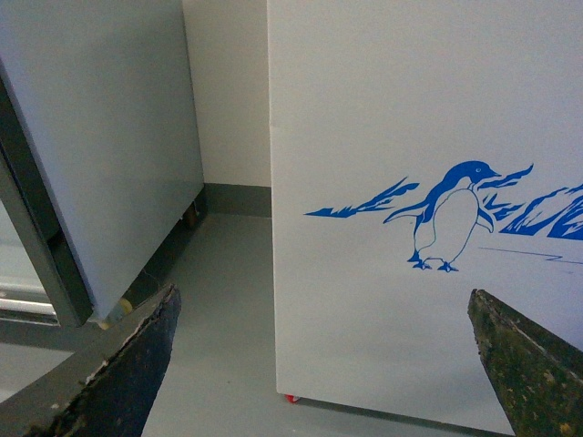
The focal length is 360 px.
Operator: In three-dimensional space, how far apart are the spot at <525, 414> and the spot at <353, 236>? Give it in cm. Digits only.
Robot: 31.6
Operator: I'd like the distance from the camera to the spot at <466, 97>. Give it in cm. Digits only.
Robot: 30.2
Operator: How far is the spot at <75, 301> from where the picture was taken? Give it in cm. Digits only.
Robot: 58.7
